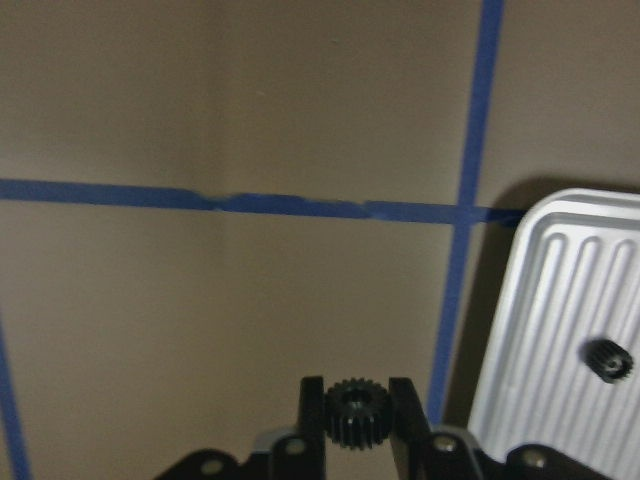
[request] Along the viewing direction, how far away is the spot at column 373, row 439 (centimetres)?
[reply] 13.6
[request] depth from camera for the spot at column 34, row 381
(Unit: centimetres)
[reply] 25.0
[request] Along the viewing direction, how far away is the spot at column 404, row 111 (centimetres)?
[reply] 21.8
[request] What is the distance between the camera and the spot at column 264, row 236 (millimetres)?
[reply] 233
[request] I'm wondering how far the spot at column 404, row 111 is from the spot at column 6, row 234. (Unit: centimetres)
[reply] 20.0
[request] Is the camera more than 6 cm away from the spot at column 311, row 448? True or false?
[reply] True.
